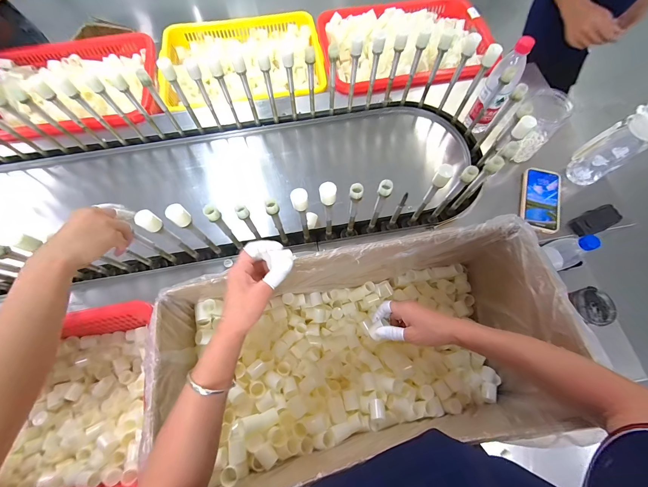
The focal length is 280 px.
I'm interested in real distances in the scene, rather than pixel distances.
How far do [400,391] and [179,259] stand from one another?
1.826 ft

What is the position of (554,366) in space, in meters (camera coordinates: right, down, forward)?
(0.291, 0.156, 0.355)

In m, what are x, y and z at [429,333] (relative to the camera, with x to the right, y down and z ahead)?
(0.168, 0.143, 0.448)

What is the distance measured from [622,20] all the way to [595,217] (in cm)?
93.2

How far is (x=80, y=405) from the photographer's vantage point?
64.5 cm

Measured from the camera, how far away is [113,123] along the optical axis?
2.528ft

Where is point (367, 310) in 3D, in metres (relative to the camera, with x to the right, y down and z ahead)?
(0.108, 0.167, 0.702)

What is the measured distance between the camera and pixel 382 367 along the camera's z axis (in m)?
0.590

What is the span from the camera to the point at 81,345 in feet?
2.203

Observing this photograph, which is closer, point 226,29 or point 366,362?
point 366,362

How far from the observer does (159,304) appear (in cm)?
44.0

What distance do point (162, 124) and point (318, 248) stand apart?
1.728 feet

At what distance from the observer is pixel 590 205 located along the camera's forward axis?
0.700 m

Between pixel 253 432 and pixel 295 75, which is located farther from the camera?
pixel 295 75

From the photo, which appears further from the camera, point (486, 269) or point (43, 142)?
point (43, 142)

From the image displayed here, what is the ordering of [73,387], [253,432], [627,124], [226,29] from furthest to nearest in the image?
[226,29]
[73,387]
[627,124]
[253,432]

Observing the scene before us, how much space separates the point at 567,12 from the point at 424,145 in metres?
0.518

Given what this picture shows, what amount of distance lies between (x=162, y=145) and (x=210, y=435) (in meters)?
0.717

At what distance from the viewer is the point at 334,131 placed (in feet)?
2.771

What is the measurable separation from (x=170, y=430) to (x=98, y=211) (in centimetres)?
31.2

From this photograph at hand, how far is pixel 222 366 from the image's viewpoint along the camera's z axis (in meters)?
0.364

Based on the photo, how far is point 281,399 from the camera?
0.534 meters

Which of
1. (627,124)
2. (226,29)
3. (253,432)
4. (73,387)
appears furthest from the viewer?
(226,29)
